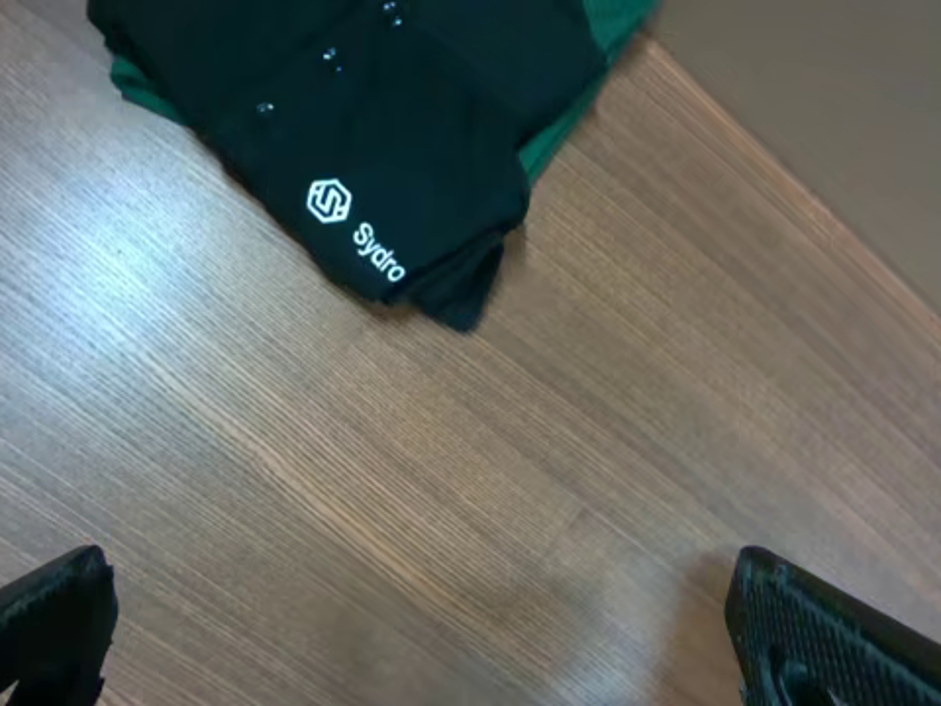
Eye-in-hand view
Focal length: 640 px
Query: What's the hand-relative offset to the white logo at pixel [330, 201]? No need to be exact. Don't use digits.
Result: five centimetres left, zero centimetres up, twenty-five centimetres forward
